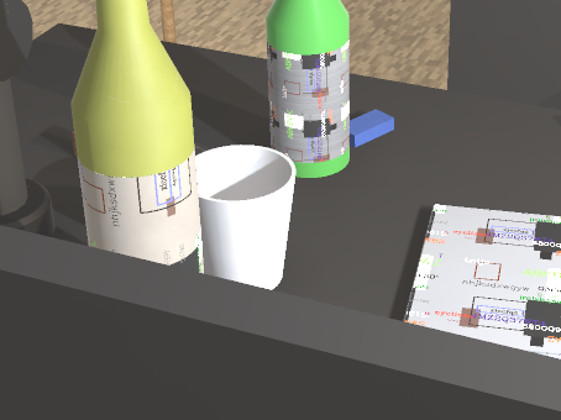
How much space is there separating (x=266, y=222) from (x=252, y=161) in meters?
0.071

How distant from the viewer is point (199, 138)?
1.148m

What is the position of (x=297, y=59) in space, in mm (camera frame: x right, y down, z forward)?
(14, -123, 1024)

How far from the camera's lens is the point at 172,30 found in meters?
2.746

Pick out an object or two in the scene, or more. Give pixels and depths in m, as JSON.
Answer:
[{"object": "cup", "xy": [245, 225], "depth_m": 0.890}, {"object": "block", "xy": [370, 127], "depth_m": 1.130}, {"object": "bottle", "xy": [309, 67], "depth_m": 1.026}]

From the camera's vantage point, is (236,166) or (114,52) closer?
(114,52)

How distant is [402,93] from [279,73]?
8.37 inches

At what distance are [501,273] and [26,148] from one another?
458 millimetres

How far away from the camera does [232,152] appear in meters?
0.947

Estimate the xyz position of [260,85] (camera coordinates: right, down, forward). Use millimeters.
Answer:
(-20, -123, 1238)

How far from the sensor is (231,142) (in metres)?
1.140

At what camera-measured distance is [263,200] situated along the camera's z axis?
88.1 cm

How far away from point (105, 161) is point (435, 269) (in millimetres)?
282

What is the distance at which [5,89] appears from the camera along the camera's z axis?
3.078ft

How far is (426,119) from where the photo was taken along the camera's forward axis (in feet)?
3.831

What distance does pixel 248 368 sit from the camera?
344 millimetres
